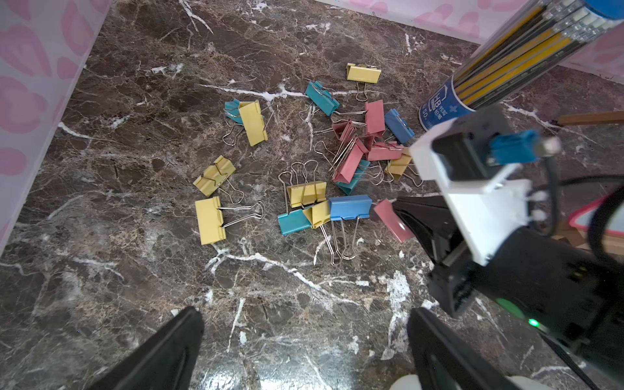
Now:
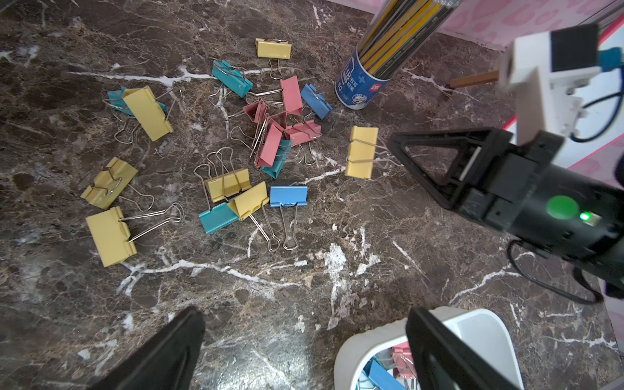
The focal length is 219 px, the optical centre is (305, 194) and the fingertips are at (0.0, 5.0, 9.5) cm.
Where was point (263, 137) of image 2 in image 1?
[346, 155]
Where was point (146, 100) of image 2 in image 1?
[254, 112]
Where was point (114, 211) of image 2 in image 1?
[215, 199]
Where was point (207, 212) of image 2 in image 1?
[284, 215]
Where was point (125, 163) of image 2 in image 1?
[229, 161]
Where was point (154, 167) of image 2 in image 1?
[248, 168]
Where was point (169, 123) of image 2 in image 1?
[266, 132]
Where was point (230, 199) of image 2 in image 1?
[306, 207]
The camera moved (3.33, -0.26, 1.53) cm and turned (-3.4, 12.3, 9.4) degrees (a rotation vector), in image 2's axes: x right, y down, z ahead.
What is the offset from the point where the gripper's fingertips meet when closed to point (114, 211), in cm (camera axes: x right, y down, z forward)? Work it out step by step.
In image 1: (215, 199)
Lens distortion: small
With the camera's turn undone = (215, 199) rotated by (3.4, -12.3, -9.4) degrees = (155, 206)
Shift in x = 155 - 114 = 41 px
Pixels from centre = 155 - 305 = -150 px
Depth = (focal length * move right - pixels from centre * move ahead) / shift = (219 * 3.33 - (-150) * 1.53) / 41 = (729.27 - (-229.5)) / 41 = 958.77 / 41 = 23.4 cm
Right of the camera = (x - centre x) * depth / focal length = (114 - 305) * 23.4 / 219 = -20.4 cm
Down from the camera = (y - centre y) * depth / focal length = (211 - 194) * 23.4 / 219 = 1.8 cm
Offset = (right, down, depth) - fingertips = (-20.4, 1.8, 23.4) - (0.0, 5.0, 9.5) = (-20.4, -3.2, 13.9) cm
Between the fingers? no
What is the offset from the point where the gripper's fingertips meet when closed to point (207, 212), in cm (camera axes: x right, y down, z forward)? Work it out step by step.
In image 1: (284, 215)
Lens distortion: small
With the camera's turn undone = (284, 215) rotated by (3.4, -12.3, -9.4) degrees = (238, 210)
Shift in x = 238 - 207 = 31 px
Pixels from centre = 238 - 305 = -67 px
Depth = (focal length * move right - pixels from centre * move ahead) / shift = (219 * 3.33 - (-67) * 1.53) / 31 = (729.27 - (-102.51)) / 31 = 831.78 / 31 = 26.8 cm
Right of the camera = (x - centre x) * depth / focal length = (207 - 305) * 26.8 / 219 = -12.0 cm
Down from the camera = (y - centre y) * depth / focal length = (212 - 194) * 26.8 / 219 = 2.2 cm
Offset = (right, down, depth) - fingertips = (-12.0, 2.2, 26.8) - (0.0, 5.0, 9.5) = (-12.0, -2.8, 17.3) cm
Between the fingers? no
